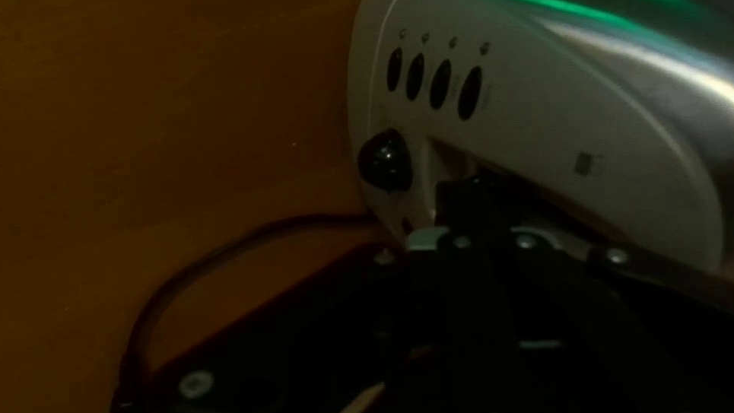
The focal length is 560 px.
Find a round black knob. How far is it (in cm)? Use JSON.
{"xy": [382, 154], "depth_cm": 21.7}
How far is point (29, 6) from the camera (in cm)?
21.4
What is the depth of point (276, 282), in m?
0.306
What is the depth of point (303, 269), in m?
0.311
